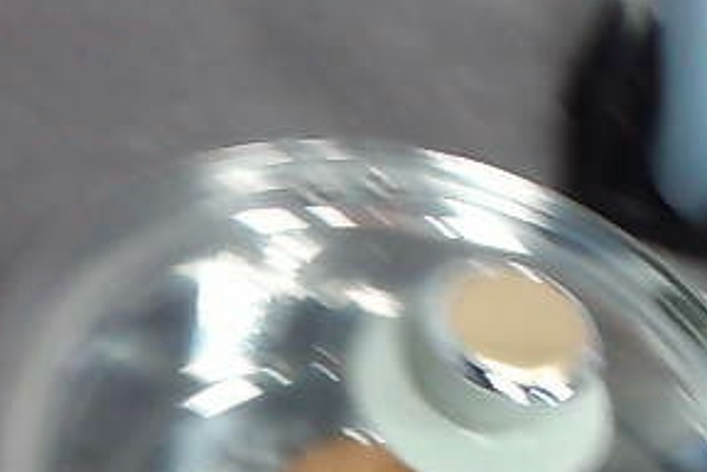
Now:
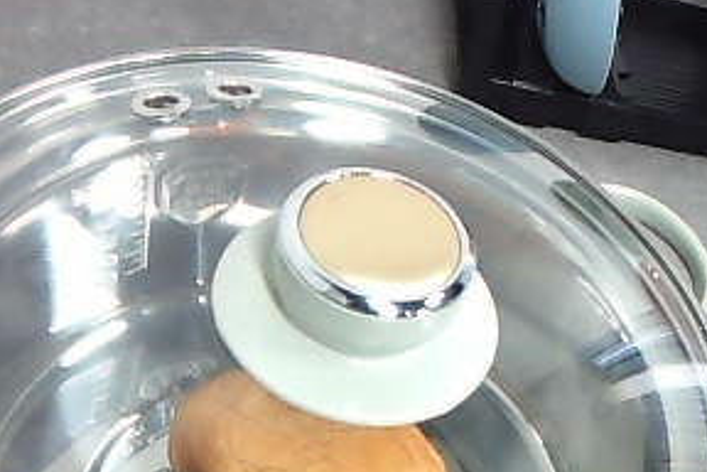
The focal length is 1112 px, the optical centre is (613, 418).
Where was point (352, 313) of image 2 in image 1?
[480, 390]
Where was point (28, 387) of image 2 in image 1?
[157, 434]
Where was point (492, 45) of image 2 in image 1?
[603, 169]
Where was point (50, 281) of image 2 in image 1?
[191, 341]
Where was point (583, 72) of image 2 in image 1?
[685, 198]
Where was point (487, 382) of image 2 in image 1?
out of view
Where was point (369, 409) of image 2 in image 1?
out of view
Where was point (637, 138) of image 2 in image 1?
out of view
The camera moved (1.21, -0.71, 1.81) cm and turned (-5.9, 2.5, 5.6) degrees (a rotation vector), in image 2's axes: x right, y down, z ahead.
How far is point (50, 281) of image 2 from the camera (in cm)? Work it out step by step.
In image 1: (191, 341)
Lens distortion: small
With the camera's turn undone = (191, 341) rotated by (5.9, -2.5, -5.6) degrees = (118, 268)
Shift in x = 118 − 50 = 68 px
Pixels from centre = 118 − 613 = -495 px
Depth = (focal length × move right − pixels from centre × move ahead) / shift = (1112 × 1.21 − (-495) × 1.81) / 68 = (1345.52 − (-895.95)) / 68 = 2241.47 / 68 = 33.0 cm
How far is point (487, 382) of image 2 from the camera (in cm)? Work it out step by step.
In image 1: out of view, so can't triangulate
Depth ≈ 43.0 cm
